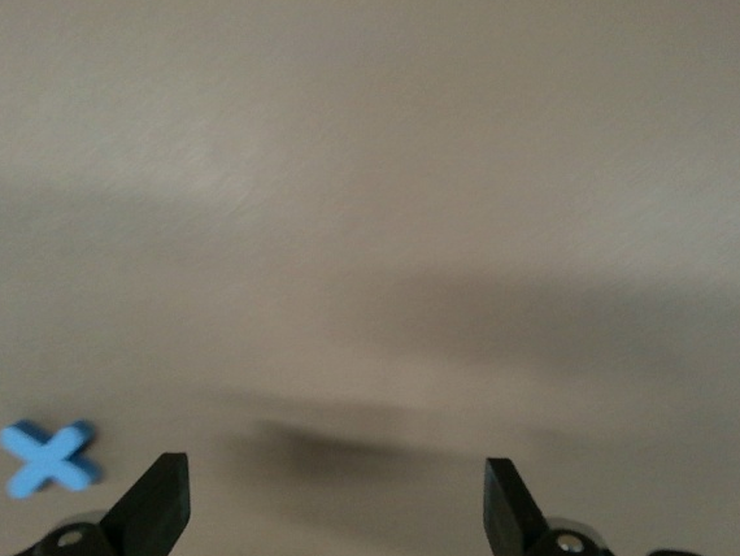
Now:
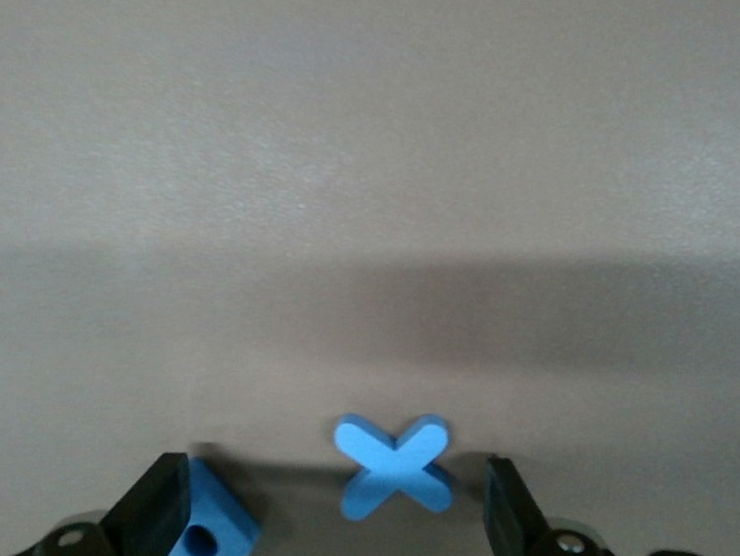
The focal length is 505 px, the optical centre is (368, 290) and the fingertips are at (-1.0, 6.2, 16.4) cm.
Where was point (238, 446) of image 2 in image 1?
out of view
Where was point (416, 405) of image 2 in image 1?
[72, 413]
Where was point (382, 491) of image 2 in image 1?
[36, 476]
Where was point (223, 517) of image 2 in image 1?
out of view
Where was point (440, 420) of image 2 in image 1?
[87, 423]
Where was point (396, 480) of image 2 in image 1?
[46, 467]
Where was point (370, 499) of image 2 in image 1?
[28, 482]
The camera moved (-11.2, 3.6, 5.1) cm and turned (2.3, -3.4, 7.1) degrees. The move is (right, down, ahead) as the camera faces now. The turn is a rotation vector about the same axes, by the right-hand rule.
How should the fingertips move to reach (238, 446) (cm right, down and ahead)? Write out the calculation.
Match in image 1: out of view, so can't triangulate
Estimated depth ≈ 15.5 cm
Right of the camera = (x − centre x) × depth / focal length = (238 − 368) × 15.5 / 505 = -4.0 cm
Down from the camera = (y − centre y) × depth / focal length = (446 − 290) × 15.5 / 505 = 4.8 cm
Offset = (right, down, depth) − fingertips = (-4.0, 4.8, 15.5) − (-1.0, 6.2, 16.4) = (-3.0, -1.4, -0.9) cm
Would closing now pinch that exact spot? maybe
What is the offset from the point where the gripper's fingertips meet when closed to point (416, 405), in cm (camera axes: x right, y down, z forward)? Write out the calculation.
Match in image 1: (72, 413)
Lens distortion: small
Without the rotation = (72, 413) rotated by (-2.3, 3.4, -7.1) degrees = (126, 464)
Shift in x = 126 − 416 = -290 px
Pixels from centre = 126 − 368 = -242 px
Depth = (focal length × move right − pixels from centre × move ahead) / shift = (505 × (-11.2) − (-242) × 5.1) / (-290) = (-5656 − (-1234.2)) / (-290) = -4421.8 / (-290) = 15.2 cm
Right of the camera = (x − centre x) × depth / focal length = (416 − 368) × 15.2 / 505 = 1.4 cm
Down from the camera = (y − centre y) × depth / focal length = (405 − 290) × 15.2 / 505 = 3.5 cm
Offset = (right, down, depth) − fingertips = (1.4, 3.5, 15.2) − (-1.0, 6.2, 16.4) = (2.4, -2.7, -1.2) cm
Would closing now pinch that exact spot? no
